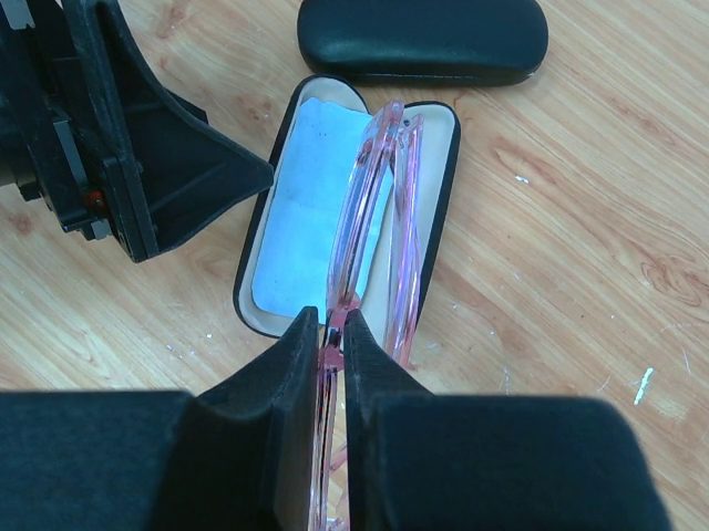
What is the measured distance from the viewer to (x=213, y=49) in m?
0.295

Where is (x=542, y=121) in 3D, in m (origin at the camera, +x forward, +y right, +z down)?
(0.296, 0.132, -0.098)

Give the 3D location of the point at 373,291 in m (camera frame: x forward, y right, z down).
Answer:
(0.258, 0.013, 0.017)

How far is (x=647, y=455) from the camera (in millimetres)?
272

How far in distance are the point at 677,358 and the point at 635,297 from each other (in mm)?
48

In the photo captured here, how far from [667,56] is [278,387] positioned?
14.55 inches

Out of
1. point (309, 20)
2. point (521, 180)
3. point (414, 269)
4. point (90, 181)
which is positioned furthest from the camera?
point (521, 180)

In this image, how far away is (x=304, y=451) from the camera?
0.080 m

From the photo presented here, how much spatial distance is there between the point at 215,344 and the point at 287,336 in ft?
0.579

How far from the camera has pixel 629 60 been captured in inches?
11.94

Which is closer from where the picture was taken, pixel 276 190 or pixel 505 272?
pixel 276 190

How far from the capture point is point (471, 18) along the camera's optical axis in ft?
0.874

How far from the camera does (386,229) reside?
0.259 metres

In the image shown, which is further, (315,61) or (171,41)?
(171,41)

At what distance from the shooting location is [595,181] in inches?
11.51

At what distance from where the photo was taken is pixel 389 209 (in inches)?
10.20

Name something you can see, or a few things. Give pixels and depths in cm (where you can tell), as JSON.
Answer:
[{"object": "open case", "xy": [442, 145], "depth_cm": 26.2}, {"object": "closed case", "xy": [421, 42], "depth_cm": 26.3}, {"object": "pale pink sunglasses", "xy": [362, 199]}]

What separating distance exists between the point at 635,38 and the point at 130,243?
1.169ft
